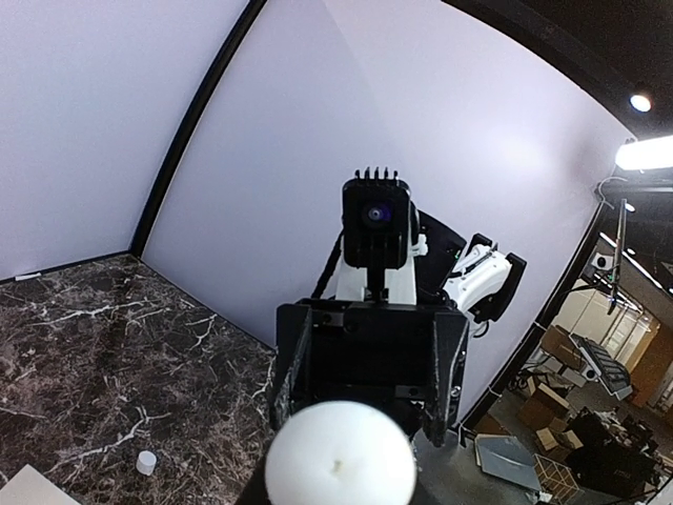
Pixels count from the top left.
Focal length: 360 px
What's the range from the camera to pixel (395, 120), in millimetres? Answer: I'd estimate 771mm.
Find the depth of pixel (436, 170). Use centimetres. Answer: Estimated at 77.2cm.
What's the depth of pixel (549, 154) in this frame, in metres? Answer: Somewhere near 0.716m.
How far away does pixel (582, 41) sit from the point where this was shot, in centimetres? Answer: It's roughly 182.3cm from the lens.
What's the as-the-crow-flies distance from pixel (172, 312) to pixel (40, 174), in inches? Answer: It's about 15.8in.
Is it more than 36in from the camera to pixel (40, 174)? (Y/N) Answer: N
